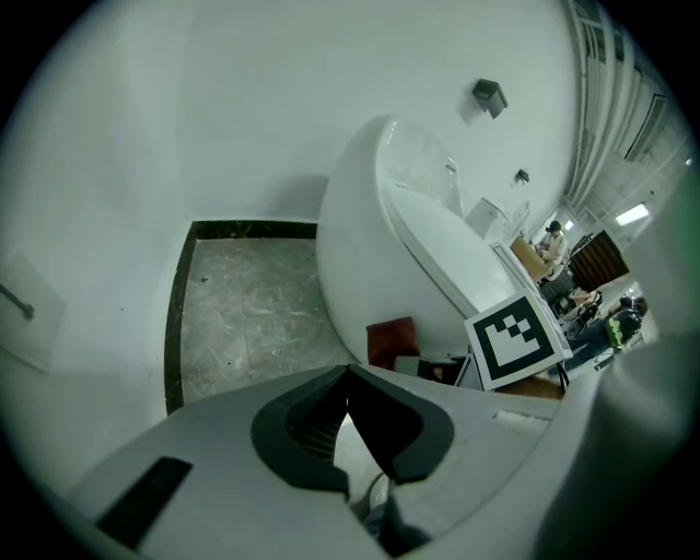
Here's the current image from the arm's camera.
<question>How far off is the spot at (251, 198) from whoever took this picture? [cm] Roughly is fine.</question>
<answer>It's 54 cm away.</answer>
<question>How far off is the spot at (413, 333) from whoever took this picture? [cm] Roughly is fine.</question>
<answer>It's 23 cm away.</answer>
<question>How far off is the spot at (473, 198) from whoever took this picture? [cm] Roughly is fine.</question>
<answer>It's 100 cm away.</answer>
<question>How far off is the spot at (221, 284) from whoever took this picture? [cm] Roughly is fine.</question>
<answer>It's 49 cm away.</answer>
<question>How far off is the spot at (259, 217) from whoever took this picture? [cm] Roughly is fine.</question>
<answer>It's 61 cm away.</answer>
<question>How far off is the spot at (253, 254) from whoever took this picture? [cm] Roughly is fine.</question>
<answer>It's 62 cm away.</answer>
